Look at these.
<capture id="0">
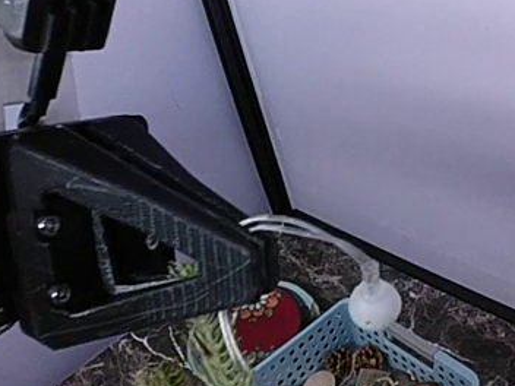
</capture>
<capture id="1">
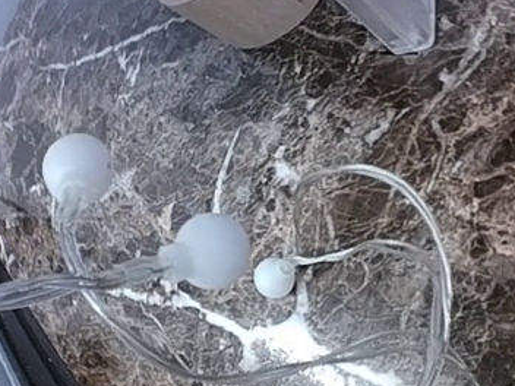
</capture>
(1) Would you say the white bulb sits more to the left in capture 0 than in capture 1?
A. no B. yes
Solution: A. no
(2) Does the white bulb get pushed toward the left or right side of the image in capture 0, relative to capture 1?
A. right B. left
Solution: A. right
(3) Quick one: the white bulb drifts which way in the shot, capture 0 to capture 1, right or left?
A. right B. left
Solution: B. left
